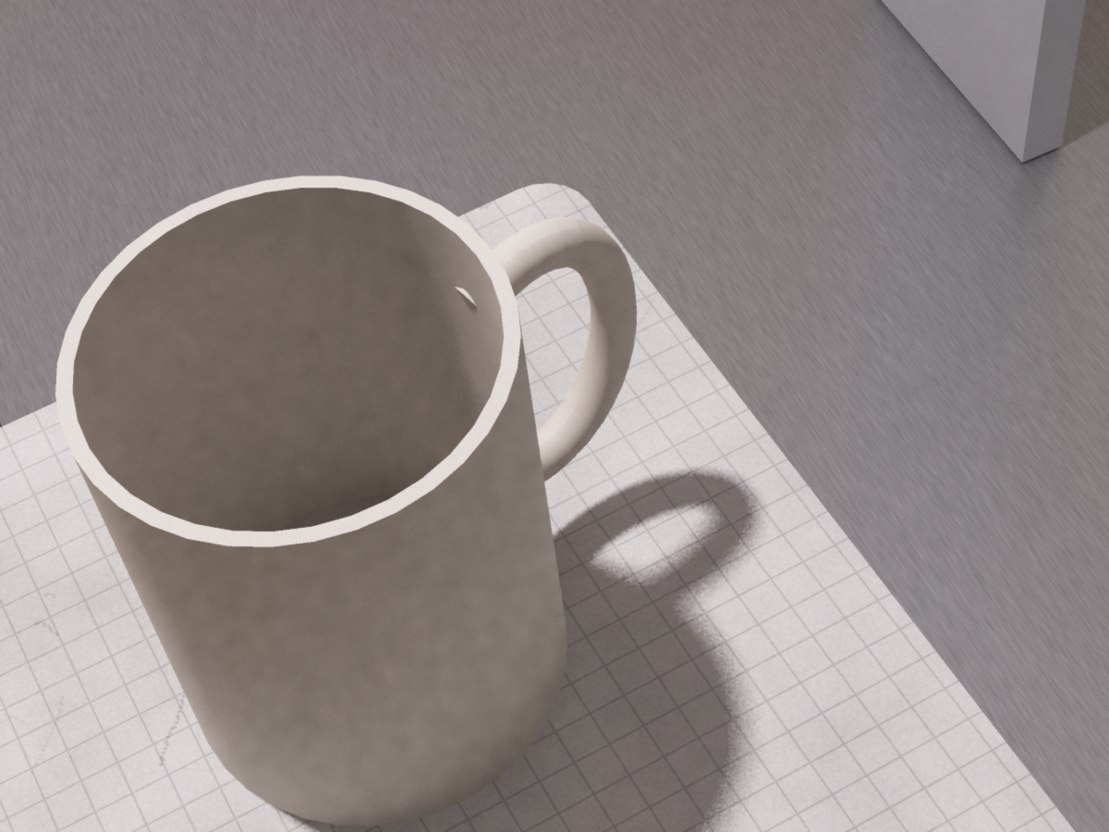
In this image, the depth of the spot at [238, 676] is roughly 38.5 cm.
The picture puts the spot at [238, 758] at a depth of 42.4 cm.
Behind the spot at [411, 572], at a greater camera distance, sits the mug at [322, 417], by 8.7 cm.
